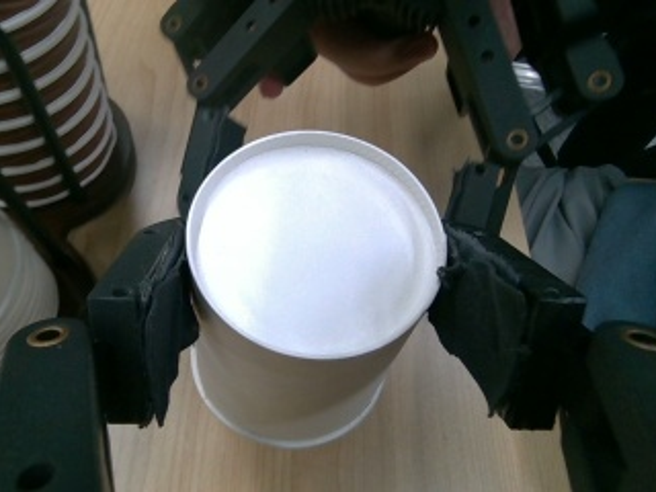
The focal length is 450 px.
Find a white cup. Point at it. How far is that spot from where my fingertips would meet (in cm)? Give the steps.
Where the fingertips would meet: at (304, 275), depth ≈ 11.4 cm
White cup: at (314, 255), depth ≈ 9.3 cm
Ahead = object depth - fingertip depth = 9.3 - 11.4 = -2.1 cm
Right of the fingertips ≈ 0.0 cm
Down from the fingertips ≈ -0.6 cm
Straight-line distance = √(ahead² + right² + down²) = √((-2.1)² + 0.0² + (-0.6)²) = 2.2 cm
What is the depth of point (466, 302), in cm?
8.9
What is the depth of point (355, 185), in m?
0.10
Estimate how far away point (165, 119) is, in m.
0.28
